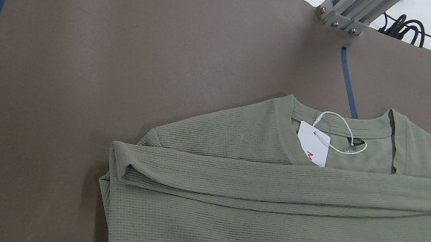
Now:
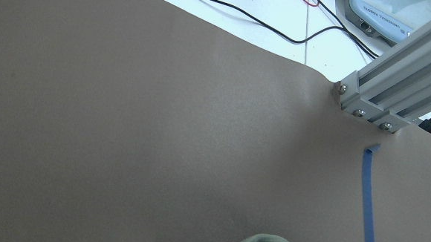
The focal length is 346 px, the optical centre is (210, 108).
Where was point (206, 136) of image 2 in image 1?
[248, 49]
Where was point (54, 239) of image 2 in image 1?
[191, 108]
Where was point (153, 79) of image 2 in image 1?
[210, 19]
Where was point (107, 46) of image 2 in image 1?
[178, 1]
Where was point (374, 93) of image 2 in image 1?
[343, 8]
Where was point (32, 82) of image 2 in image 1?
[149, 28]
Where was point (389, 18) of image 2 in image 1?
out of view
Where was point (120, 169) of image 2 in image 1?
[209, 71]
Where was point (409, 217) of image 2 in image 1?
[373, 85]
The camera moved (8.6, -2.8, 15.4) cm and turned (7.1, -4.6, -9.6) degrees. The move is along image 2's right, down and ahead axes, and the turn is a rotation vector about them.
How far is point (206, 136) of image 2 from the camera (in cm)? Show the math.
Same point in image 1: (248, 49)
Lens distortion: small
Corrected for the turn = (248, 49) rotated by (-7.1, 4.6, 9.6) degrees = (281, 101)
Shift in x = 281 - 206 = 75 px
Pixels from centre = 281 - 210 = 71 px
Depth = (focal length * move right - pixels from centre * move ahead) / shift = (346 * 8.6 - 71 * 15.4) / 75 = (2975.6 - 1093.4) / 75 = 1882.2 / 75 = 25.1 cm
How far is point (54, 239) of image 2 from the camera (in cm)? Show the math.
Same point in image 1: (191, 108)
Lens distortion: small
Corrected for the turn = (191, 108) rotated by (-7.1, 4.6, 9.6) degrees = (215, 150)
Shift in x = 215 - 54 = 161 px
Pixels from centre = 215 - 210 = 5 px
Depth = (focal length * move right - pixels from centre * move ahead) / shift = (346 * 8.6 - 5 * 15.4) / 161 = (2975.6 - 77) / 161 = 2898.6 / 161 = 18.0 cm
